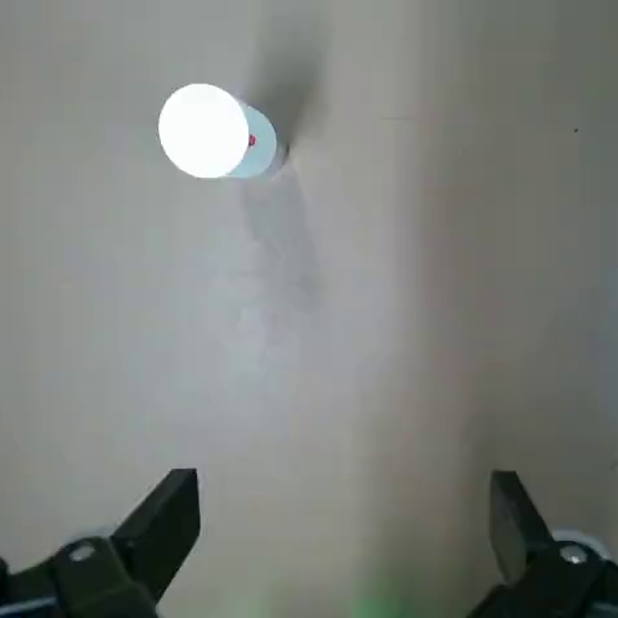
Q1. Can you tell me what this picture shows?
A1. A round, white-topped cylindrical object stands on a plain pale surface, with two black gripper fingers at the bottom corners of the view.

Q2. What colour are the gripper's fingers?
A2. Black

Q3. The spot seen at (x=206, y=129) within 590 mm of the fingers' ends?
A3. Yep

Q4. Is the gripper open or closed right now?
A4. Open

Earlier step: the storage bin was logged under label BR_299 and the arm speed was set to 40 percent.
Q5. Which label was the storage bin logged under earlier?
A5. The storage bin was logged under label BR_299.

